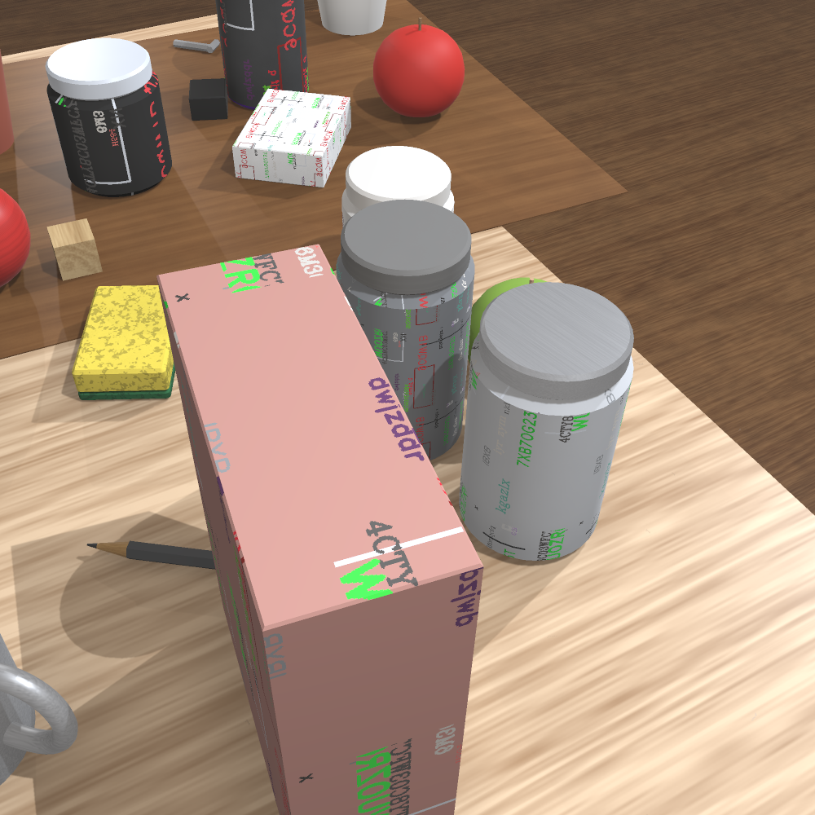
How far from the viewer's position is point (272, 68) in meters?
0.832

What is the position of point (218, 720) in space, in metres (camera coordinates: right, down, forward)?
(-0.087, 0.144, 0.451)

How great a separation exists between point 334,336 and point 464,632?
0.107 metres

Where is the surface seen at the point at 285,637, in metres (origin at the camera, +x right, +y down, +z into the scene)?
(-0.031, 0.059, 0.251)

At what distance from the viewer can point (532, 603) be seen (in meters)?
0.500

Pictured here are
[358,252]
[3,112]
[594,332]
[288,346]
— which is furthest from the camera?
[3,112]

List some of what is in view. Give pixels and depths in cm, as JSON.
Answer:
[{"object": "box", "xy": [325, 539], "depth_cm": 26.5}, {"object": "block", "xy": [74, 248], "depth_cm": 67.1}]

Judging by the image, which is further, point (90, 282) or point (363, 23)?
point (363, 23)

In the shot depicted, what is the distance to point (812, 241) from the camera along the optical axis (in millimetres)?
2324

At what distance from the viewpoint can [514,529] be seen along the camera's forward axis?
1.630ft

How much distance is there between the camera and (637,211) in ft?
7.885

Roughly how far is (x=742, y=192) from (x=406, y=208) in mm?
2186

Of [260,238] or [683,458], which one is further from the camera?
[260,238]

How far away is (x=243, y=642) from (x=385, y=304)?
186mm

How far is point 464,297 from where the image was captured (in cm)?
49.4

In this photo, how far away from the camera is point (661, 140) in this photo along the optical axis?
265.3 cm

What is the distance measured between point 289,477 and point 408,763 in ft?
0.374

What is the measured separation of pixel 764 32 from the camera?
10.378ft
